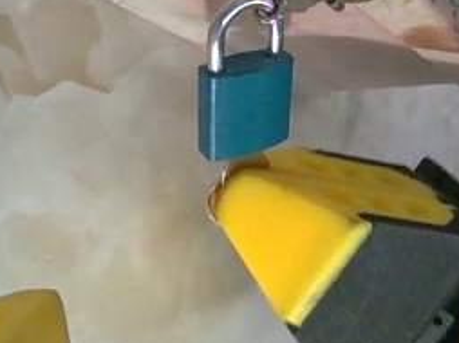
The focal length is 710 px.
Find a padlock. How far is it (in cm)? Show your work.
Pixel: (246, 87)
Edge pixels: (199, 76), (291, 76)
Size in pixels = 291 − 199 = 92 px
Actual size ≈ 2.4 cm
Depth = focal length × actual size ÷ size in pixels = 710 × 2.4 ÷ 92 = 18.5 cm
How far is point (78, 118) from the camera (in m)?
0.192
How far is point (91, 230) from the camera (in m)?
0.193
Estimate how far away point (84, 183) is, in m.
0.191
